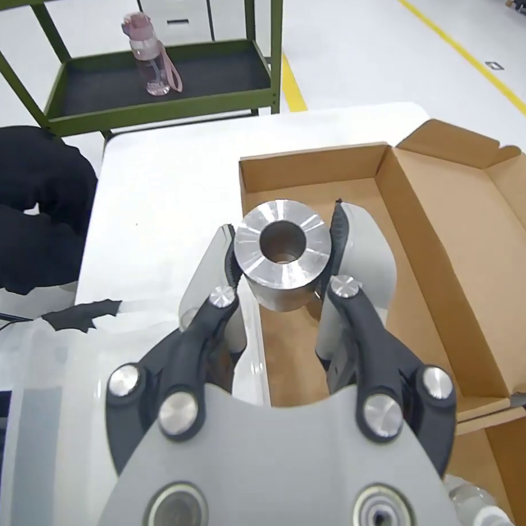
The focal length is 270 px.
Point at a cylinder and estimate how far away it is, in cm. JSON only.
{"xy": [280, 282], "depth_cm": 10.5}
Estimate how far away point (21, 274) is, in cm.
47.4
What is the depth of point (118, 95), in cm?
81.0
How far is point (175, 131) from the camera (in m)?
0.478
